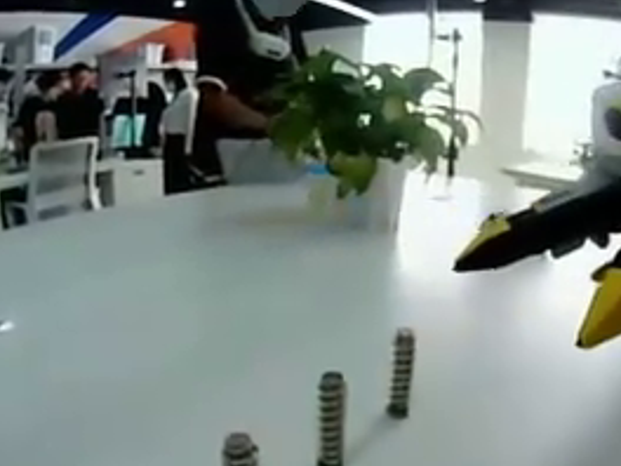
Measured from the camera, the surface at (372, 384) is 0.342 meters away.
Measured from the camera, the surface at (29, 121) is 3.503 meters away.
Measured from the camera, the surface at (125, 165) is 3.153 meters away.
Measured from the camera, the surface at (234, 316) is 0.479 meters away.
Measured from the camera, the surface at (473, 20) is 4.809 meters away.
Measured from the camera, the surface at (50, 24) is 4.168 meters away.
